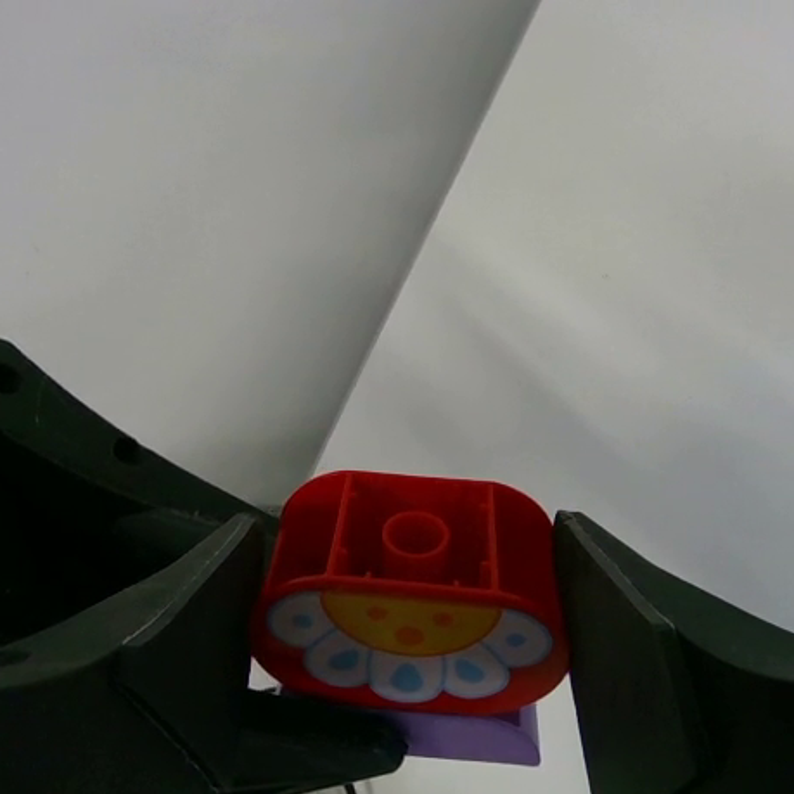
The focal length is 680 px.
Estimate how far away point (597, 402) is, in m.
0.36
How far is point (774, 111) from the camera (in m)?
0.30
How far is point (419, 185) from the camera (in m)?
0.57
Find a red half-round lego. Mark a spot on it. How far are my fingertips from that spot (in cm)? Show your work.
Where the fingertips would meet: pixel (410, 522), depth ≈ 14.9 cm
Red half-round lego: pixel (412, 597), depth ≈ 12.2 cm
Ahead = object depth - fingertip depth = 12.2 - 14.9 = -2.7 cm
Right of the fingertips ≈ 0.1 cm
Down from the fingertips ≈ 1.0 cm
Distance = √(ahead² + right² + down²) = √((-2.7)² + 0.1² + 1.0²) = 2.9 cm
